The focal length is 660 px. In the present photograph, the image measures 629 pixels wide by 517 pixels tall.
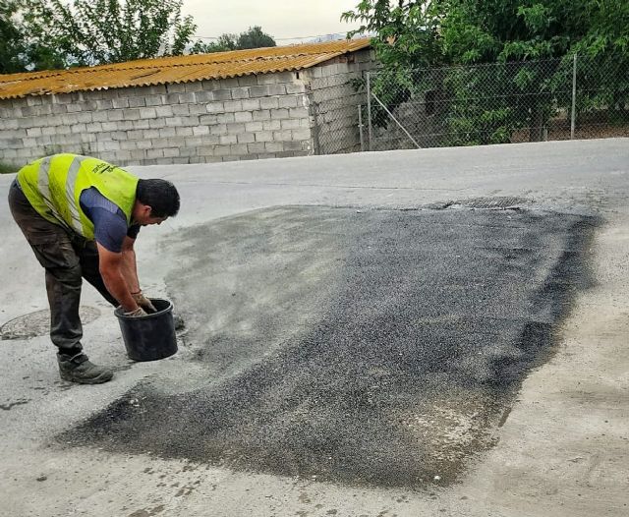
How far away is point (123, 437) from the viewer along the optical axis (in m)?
3.50

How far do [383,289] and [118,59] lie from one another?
23.7m

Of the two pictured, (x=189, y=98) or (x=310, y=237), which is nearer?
(x=310, y=237)

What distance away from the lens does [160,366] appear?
4.33 meters

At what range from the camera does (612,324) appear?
171 inches

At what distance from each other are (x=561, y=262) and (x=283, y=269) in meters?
2.41

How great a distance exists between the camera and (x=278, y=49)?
18.6 meters

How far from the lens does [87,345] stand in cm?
484

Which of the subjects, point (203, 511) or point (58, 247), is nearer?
point (203, 511)

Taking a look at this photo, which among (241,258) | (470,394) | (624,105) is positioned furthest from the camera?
(624,105)

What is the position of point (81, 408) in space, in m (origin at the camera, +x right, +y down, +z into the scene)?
(-1.37, 0.88, 3.88)

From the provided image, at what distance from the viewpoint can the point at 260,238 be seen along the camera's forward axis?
708 cm

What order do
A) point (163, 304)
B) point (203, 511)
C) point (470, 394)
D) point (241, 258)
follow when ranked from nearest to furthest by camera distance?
1. point (203, 511)
2. point (470, 394)
3. point (163, 304)
4. point (241, 258)

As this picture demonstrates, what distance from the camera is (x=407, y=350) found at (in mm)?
4219

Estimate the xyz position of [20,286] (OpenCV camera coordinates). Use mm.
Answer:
(-2882, 274, 6461)

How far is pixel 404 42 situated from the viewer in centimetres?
1510

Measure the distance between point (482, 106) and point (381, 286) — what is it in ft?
32.4

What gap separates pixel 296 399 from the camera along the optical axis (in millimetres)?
3736

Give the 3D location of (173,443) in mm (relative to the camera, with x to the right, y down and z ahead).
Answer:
(-726, 953, 3396)

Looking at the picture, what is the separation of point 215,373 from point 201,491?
1.25 m

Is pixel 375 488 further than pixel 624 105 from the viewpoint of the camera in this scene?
No

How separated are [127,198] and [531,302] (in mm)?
2915

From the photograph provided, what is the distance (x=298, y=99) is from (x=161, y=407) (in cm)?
1174
